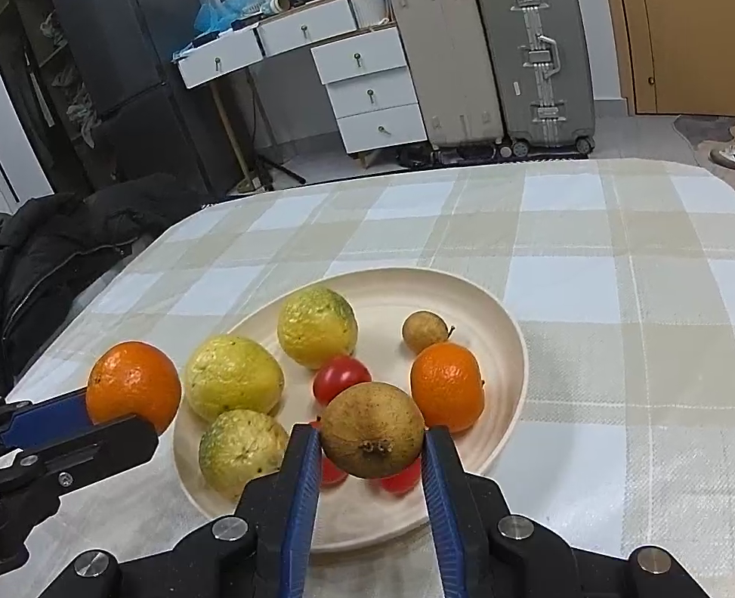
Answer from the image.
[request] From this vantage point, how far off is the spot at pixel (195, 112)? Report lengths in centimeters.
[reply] It's about 203.2 cm away.
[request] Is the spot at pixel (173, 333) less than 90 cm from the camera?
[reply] Yes
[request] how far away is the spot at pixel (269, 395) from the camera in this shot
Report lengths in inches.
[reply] Depth: 9.9 in.
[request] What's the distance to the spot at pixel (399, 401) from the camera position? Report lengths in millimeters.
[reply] Around 125 mm.
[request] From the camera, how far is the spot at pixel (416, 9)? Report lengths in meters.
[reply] It's roughly 1.473 m from the lens.
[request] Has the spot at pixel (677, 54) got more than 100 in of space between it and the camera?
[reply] No
